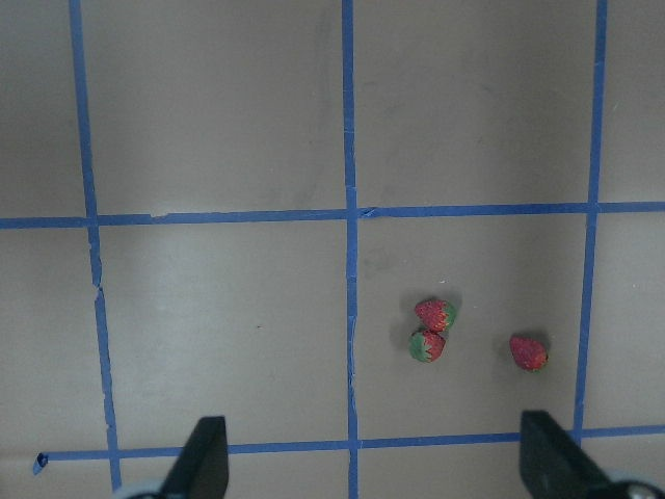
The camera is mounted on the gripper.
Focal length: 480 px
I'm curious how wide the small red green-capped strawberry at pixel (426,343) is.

Roughly 3.2 cm.

